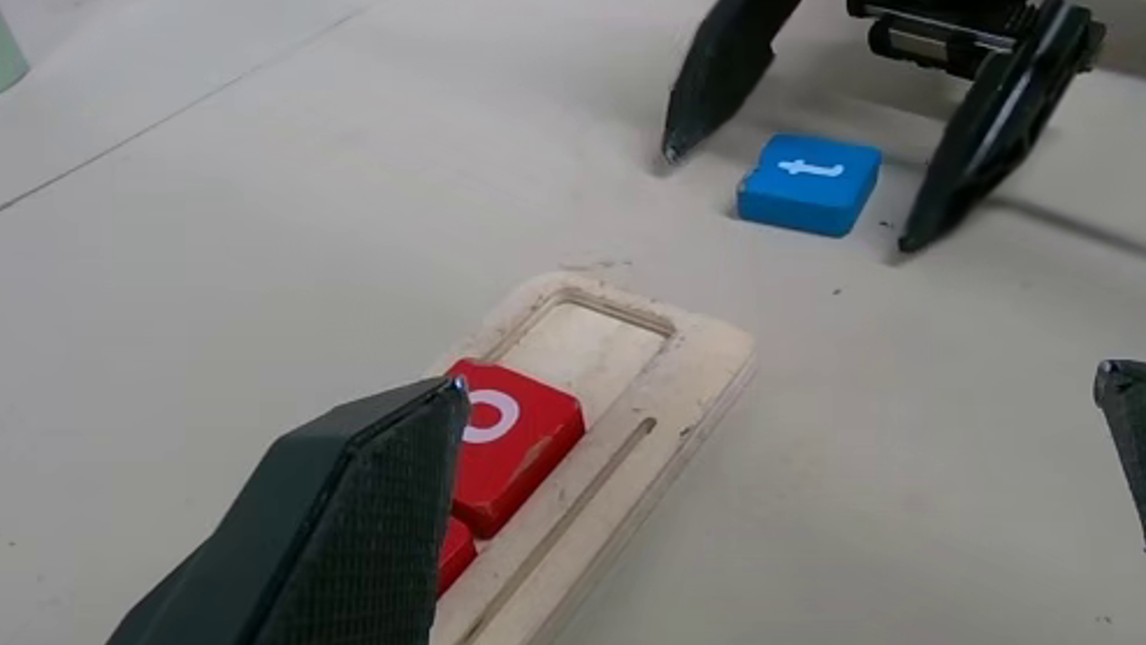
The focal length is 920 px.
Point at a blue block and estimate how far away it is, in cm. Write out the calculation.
Location: (810, 186)
Opposite edges: (751, 171), (867, 195)
Span in the image = sqrt((867 - 751)**2 + (195 - 171)**2) = 118 px
Real span ~ 3.1 cm
Distance = focal length * real span / span in the image = 920 * 3.1 / 118 = 24.2 cm
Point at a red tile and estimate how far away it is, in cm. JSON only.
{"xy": [527, 425], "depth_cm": 17.0}
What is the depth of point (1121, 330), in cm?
19.6
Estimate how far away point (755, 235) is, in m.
0.233
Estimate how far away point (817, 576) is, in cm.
15.8
